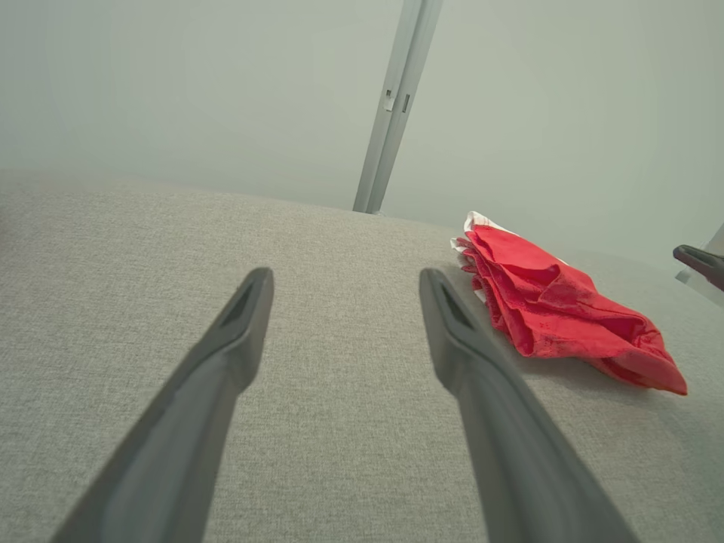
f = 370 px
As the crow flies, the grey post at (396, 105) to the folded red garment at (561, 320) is 58.9 centimeters.
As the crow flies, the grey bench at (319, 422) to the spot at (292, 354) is 5.2 centimeters.
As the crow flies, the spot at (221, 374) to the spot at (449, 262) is 37.7 centimeters.
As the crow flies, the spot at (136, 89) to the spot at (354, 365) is 67.8 centimeters.
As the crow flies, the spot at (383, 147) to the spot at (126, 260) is 60.8 centimeters.
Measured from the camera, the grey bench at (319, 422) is 22.1 centimeters away.
